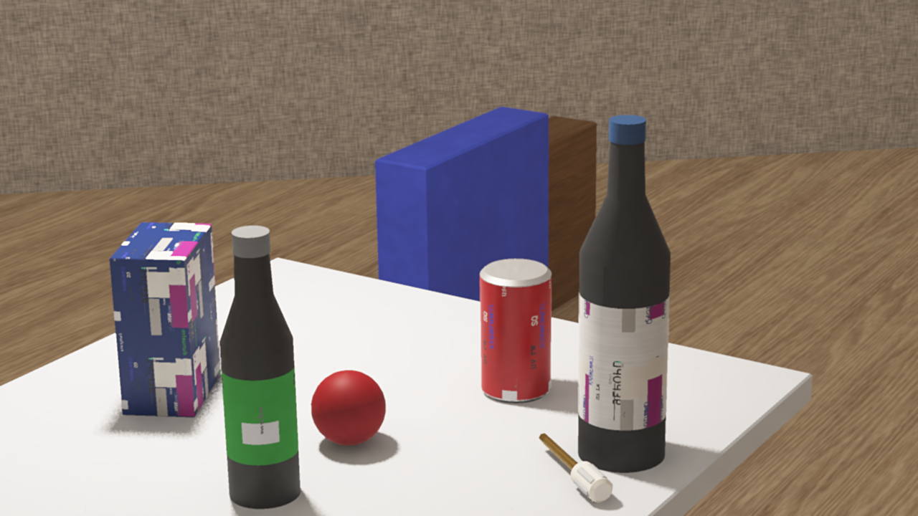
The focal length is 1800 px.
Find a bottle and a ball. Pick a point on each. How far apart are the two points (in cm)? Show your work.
Bottle: pixel (258, 383), depth ≈ 143.9 cm
Ball: pixel (348, 407), depth ≈ 155.1 cm
Offset across the image ≈ 7.1 cm
Depth offset = 155.1 - 143.9 = 11.2 cm
Distance = √(offset across the image² + depth offset²) = √(7.1² + 11.2²) = 13.3 cm
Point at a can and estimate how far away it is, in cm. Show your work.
Location: (516, 330)
Edge pixels: (515, 259), (515, 403)
Apparent size = 403 - 259 = 144 px
Actual size ≈ 13.4 cm
Depth = focal length × actual size / apparent size = 1800 × 13.4 / 144 = 167.5 cm
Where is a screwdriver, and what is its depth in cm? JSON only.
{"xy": [581, 473], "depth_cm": 148.5}
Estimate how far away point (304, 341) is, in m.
1.819
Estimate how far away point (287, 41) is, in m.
4.973
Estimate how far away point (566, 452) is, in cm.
153.4
